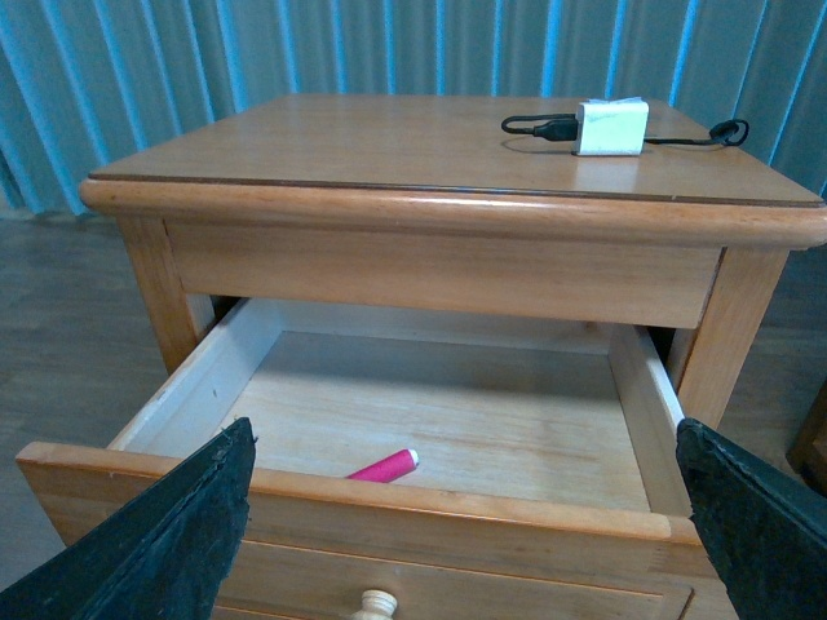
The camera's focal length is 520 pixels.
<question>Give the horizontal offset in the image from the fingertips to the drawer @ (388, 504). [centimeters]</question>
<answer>left by 2.0 centimeters</answer>
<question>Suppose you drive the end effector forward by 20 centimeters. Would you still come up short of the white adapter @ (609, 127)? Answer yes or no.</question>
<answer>yes</answer>
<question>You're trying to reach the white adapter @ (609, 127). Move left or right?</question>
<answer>right</answer>
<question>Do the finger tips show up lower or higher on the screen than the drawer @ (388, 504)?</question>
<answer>higher</answer>
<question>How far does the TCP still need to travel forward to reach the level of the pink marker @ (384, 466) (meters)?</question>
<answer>0.186 meters</answer>
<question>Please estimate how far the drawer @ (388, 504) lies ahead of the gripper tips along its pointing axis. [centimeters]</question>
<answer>7.8 centimeters</answer>
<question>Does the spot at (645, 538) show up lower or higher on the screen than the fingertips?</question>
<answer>lower</answer>
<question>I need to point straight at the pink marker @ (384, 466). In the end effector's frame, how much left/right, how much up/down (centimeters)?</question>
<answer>left by 3.0 centimeters / down by 20.5 centimeters</answer>
